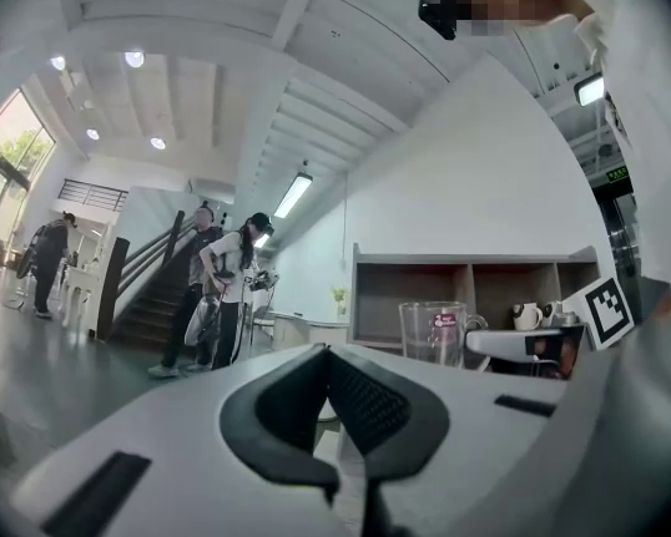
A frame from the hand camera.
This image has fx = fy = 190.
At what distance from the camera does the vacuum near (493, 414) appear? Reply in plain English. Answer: I can't see the vacuum here.
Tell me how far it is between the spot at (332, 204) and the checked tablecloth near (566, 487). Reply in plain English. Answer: I can't see the checked tablecloth here.
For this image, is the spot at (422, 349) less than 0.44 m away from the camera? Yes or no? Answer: Yes
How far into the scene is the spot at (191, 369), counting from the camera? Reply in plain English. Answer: The camera sees the spot at (191, 369) at a depth of 1.72 m.
